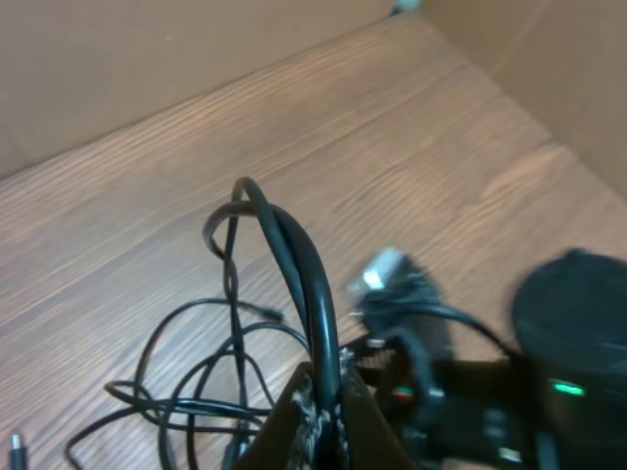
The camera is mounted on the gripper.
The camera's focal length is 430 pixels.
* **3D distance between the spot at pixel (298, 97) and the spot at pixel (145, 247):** 33.4 centimeters.
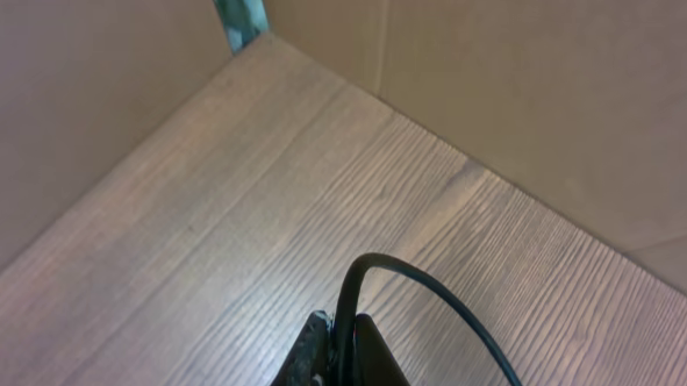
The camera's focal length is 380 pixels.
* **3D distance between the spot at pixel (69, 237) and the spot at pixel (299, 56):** 40.3 centimeters.
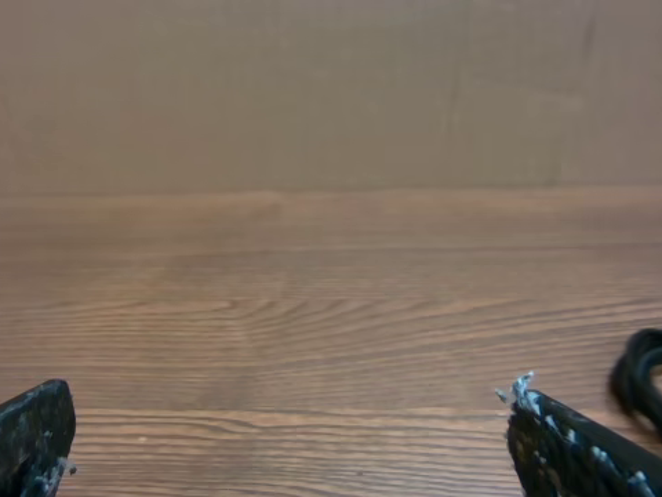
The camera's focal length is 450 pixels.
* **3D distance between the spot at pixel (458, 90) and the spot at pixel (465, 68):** 2.6 centimeters.
